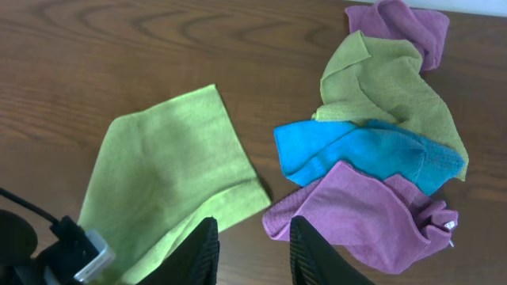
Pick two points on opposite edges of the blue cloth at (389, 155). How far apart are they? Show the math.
Real size ≈ 27.7 cm
Edges: (278, 148), (463, 161)
Size in pixels = sqrt((463 - 278)^2 + (161 - 148)^2) = 185 px
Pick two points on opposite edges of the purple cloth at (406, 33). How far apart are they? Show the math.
Real size ≈ 16.7 cm
Edges: (348, 16), (443, 45)
Size in pixels = sqrt((443 - 348)^2 + (45 - 16)^2) = 99 px
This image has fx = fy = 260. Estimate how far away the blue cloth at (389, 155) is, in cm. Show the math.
Distance from the camera = focal length * real size / size in pixels = 260 * 27.7 / 185 = 38.9 cm
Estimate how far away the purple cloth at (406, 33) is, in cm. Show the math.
Distance from the camera = focal length * real size / size in pixels = 260 * 16.7 / 99 = 43.9 cm
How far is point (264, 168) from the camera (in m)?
0.426
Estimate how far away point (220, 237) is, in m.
0.403
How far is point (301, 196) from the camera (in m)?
0.400
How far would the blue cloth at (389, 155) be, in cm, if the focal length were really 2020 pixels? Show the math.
Distance from the camera = focal length * real size / size in pixels = 2020 * 27.7 / 185 = 302.5 cm
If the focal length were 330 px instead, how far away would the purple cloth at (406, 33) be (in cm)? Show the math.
Distance from the camera = focal length * real size / size in pixels = 330 * 16.7 / 99 = 55.7 cm
